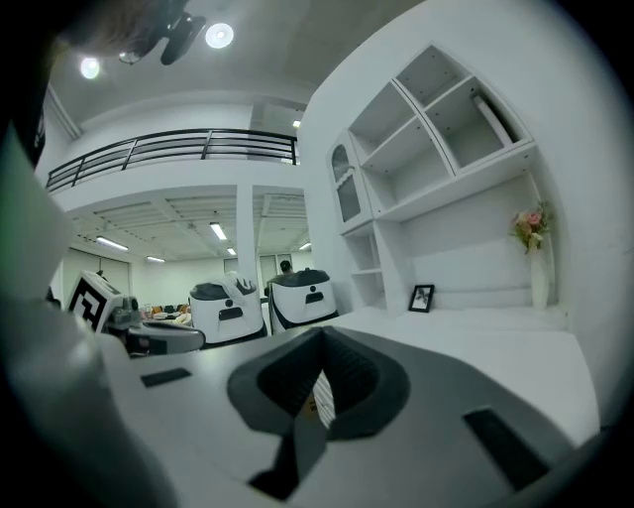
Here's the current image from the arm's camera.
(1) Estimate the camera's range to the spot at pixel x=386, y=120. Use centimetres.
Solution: 70.8
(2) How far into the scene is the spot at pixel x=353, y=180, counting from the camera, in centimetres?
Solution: 80.8
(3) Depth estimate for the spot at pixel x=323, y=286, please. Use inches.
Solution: 50.6
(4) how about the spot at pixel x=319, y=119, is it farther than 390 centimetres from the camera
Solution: nope
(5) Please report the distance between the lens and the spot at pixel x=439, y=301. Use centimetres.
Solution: 64.0
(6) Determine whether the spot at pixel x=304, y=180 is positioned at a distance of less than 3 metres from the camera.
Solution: yep
